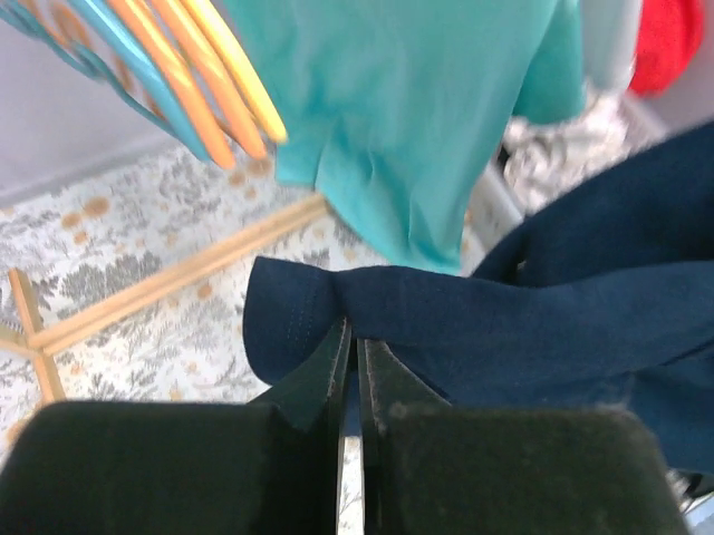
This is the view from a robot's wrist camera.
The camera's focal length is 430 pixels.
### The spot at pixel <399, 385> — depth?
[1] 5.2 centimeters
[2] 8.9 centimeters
[2] 8.9 centimeters

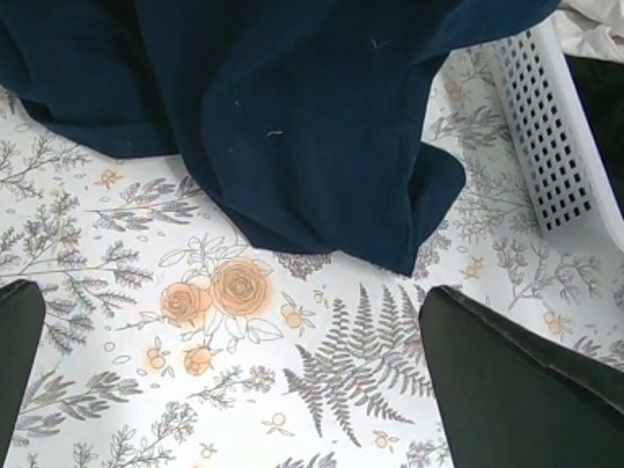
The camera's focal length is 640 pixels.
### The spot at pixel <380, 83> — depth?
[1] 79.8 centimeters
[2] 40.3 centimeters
[2] 40.3 centimeters

